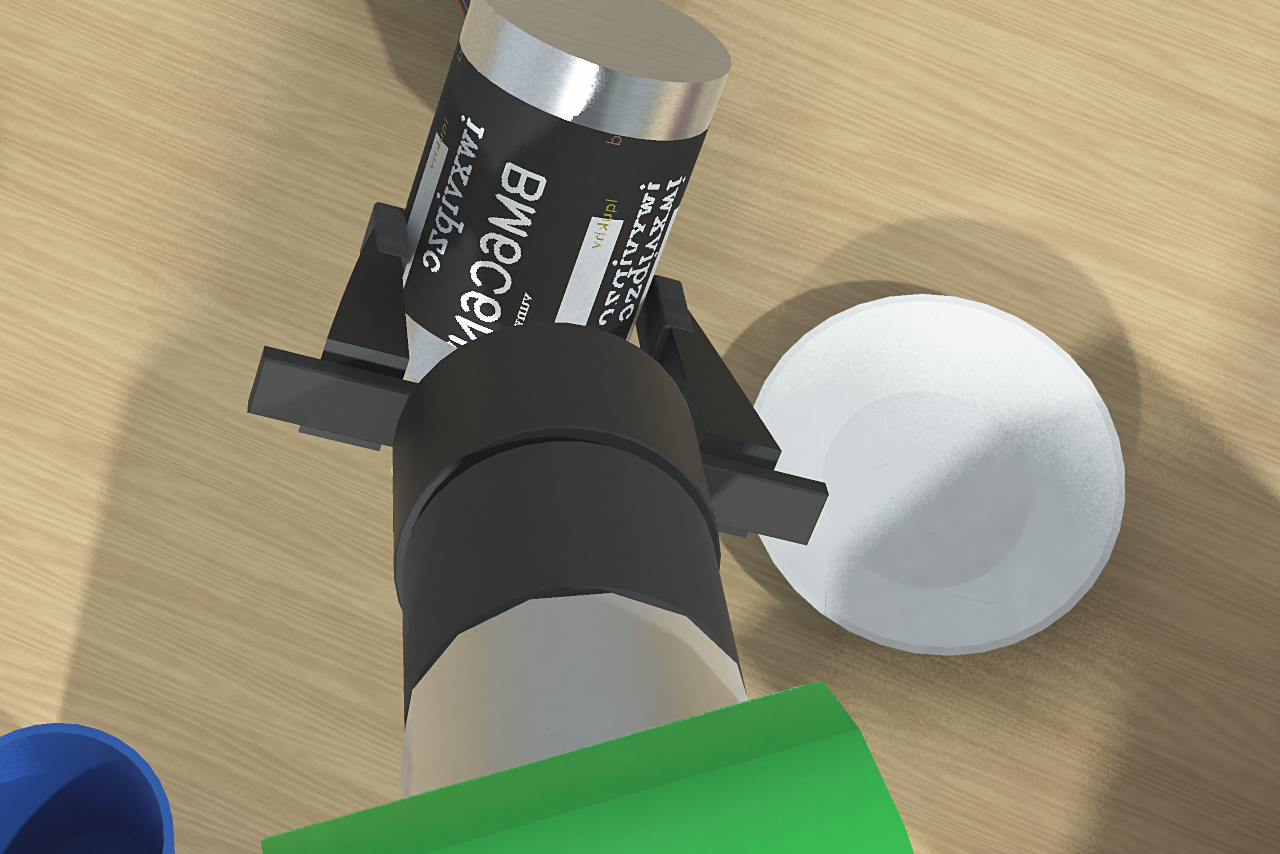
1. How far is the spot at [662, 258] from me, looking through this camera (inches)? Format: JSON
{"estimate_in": 36.7}
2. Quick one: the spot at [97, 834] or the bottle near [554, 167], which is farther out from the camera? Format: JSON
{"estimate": "spot at [97, 834]"}
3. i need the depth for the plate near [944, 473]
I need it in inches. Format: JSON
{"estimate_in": 35.5}
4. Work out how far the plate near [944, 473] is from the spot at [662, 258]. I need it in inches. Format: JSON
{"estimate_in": 5.4}
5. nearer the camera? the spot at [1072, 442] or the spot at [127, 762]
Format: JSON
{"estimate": "spot at [127, 762]"}
